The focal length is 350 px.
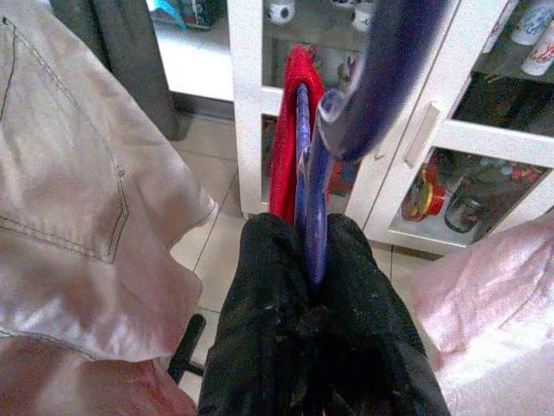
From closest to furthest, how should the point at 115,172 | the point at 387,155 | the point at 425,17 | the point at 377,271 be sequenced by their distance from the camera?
the point at 425,17
the point at 377,271
the point at 115,172
the point at 387,155

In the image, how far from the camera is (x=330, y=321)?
64 mm

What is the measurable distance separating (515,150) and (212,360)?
2.709 feet

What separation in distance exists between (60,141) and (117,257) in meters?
0.114

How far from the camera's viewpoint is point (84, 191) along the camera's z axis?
0.292 metres

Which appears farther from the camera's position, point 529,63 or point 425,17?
point 529,63

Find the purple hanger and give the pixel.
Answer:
(316, 187)

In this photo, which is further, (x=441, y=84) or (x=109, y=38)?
(x=109, y=38)

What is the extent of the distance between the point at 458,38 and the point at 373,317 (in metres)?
0.637

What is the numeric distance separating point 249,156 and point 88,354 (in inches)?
25.95

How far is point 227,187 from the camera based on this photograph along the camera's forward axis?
3.889 ft

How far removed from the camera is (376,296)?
0.211 feet

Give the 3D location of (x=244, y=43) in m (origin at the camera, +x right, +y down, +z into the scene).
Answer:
(-0.061, -0.299, 0.655)

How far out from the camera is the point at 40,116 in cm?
25.5

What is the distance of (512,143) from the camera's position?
698 millimetres

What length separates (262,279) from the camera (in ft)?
0.215

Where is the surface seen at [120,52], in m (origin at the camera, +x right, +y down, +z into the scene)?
(-0.436, -0.422, 0.975)

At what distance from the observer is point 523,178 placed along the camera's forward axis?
31.17 inches
